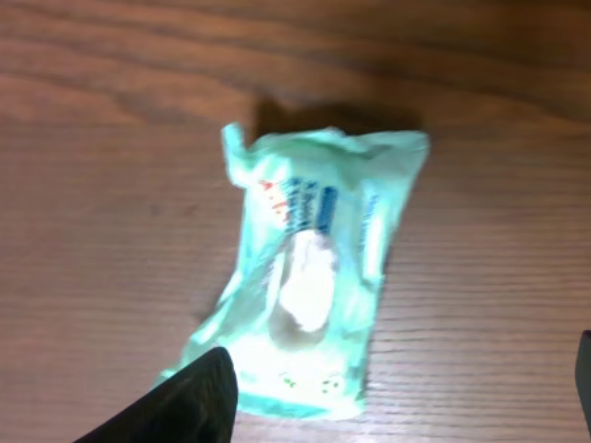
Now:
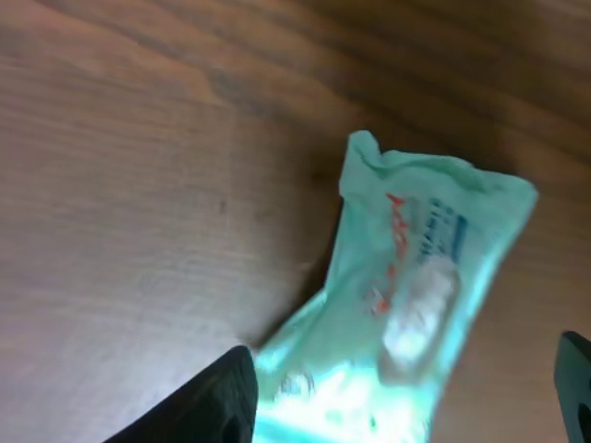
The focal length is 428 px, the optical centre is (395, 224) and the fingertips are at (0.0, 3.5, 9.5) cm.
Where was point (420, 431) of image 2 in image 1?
[341, 382]
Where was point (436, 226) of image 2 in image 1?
[298, 203]
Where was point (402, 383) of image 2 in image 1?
[307, 346]
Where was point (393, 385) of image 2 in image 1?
[297, 349]
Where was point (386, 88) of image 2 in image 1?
[271, 68]
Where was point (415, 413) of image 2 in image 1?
[329, 374]
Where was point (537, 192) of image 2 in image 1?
[432, 142]
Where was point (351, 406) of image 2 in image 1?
[261, 369]
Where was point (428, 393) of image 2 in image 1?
[337, 351]
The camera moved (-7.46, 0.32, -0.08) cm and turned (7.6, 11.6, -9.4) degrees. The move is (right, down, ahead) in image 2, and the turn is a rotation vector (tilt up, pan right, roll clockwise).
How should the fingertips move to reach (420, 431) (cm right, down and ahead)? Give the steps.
In image 1: (341, 382)
Lens distortion: small
With the camera's turn undone = (341, 382) rotated by (-7.6, -11.6, 9.4) degrees = (209, 441)
Parallax in x = 209 - 420 = -211 px
Pixels from centre = 209 - 395 = -186 px
Depth = (focal length * move right - pixels from centre * move ahead) / parallax = (428 * (-7.46) - (-186) * (-0.08)) / (-211) = (-3192.88 - 14.88) / (-211) = -3207.76 / (-211) = 15.2 cm
Right of the camera = (x - centre x) * depth / focal length = (420 - 395) * 15.2 / 428 = 0.9 cm
Down from the camera = (y - centre y) * depth / focal length = (431 - 224) * 15.2 / 428 = 7.4 cm
From the fingertips = (right, down, depth) - fingertips = (0.9, 7.4, 15.2) - (0.0, 3.5, 9.5) = (0.9, 3.9, 5.7) cm
If I closed now, would that point be between the fingertips? no
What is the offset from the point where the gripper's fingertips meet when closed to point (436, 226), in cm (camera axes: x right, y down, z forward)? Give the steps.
In image 1: (298, 203)
Lens distortion: small
With the camera's turn undone = (298, 203) rotated by (-7.6, -11.6, 9.4) degrees = (202, 236)
Parallax in x = 202 - 436 = -234 px
Pixels from centre = 202 - 395 = -193 px
Depth = (focal length * move right - pixels from centre * move ahead) / parallax = (428 * (-7.46) - (-193) * (-0.08)) / (-234) = (-3192.88 - 15.44) / (-234) = -3208.32 / (-234) = 13.7 cm
Right of the camera = (x - centre x) * depth / focal length = (436 - 395) * 13.7 / 428 = 1.3 cm
Down from the camera = (y - centre y) * depth / focal length = (226 - 224) * 13.7 / 428 = 0.1 cm
From the fingertips = (right, down, depth) - fingertips = (1.3, 0.1, 13.7) - (0.0, 3.5, 9.5) = (1.3, -3.4, 4.2) cm
If I closed now, would that point be between the fingertips? no
